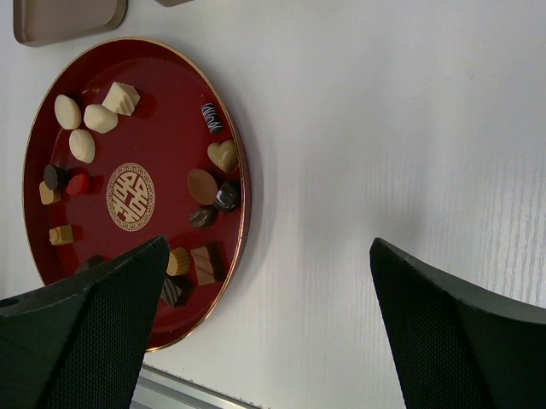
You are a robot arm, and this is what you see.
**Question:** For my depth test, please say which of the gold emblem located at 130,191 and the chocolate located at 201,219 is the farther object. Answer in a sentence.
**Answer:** In terms of distance to the camera, between the gold emblem located at 130,191 and the chocolate located at 201,219 the larger belongs to the gold emblem.

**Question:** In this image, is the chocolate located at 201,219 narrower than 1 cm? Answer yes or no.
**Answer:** No

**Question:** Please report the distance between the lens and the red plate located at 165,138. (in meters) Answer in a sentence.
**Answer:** The camera sees the red plate located at 165,138 at a depth of 0.318 m.

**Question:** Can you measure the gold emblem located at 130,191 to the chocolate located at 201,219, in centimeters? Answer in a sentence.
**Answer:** Between the gold emblem located at 130,191 and the chocolate located at 201,219, the distance is 10.3 cm.

